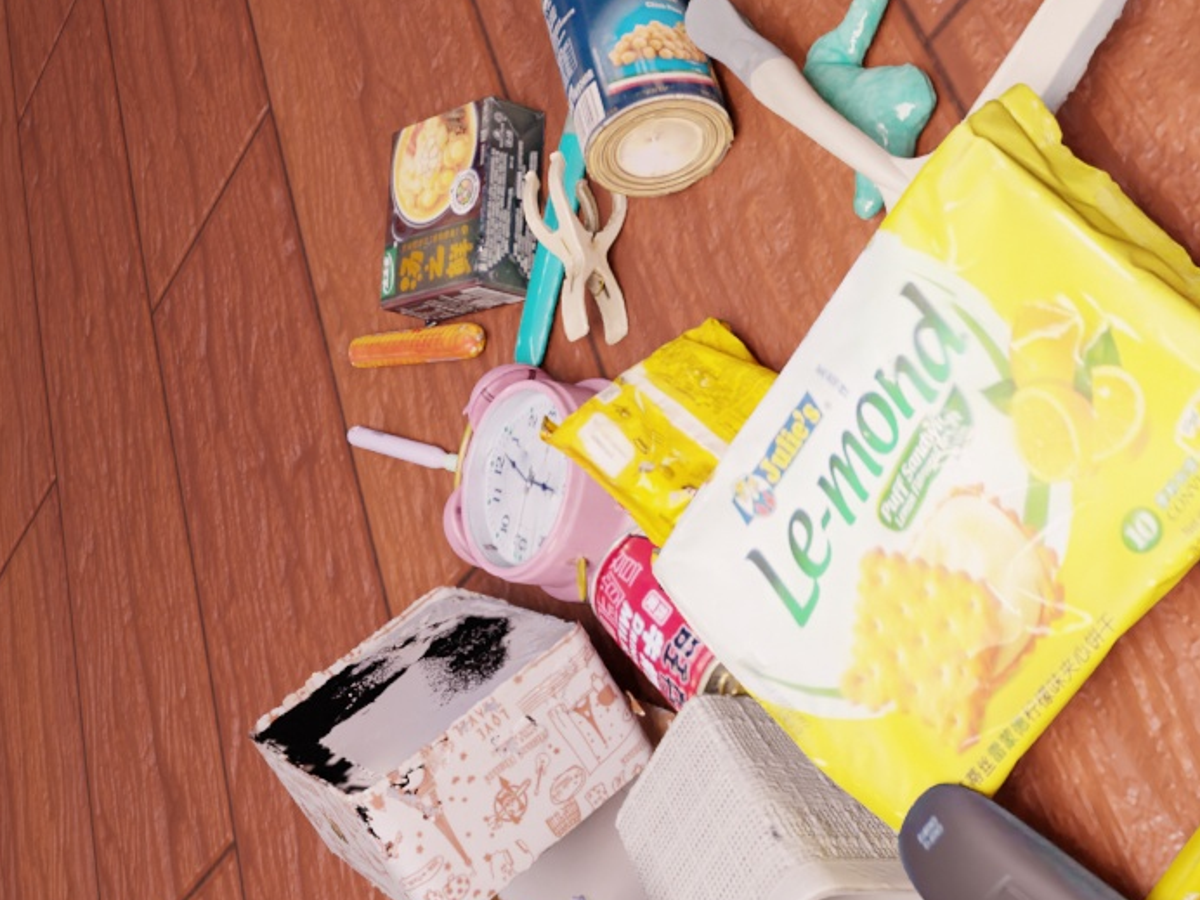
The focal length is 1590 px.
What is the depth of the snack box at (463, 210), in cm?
95.0
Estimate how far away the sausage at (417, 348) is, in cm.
99.2
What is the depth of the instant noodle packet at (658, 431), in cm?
70.9
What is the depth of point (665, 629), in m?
0.673
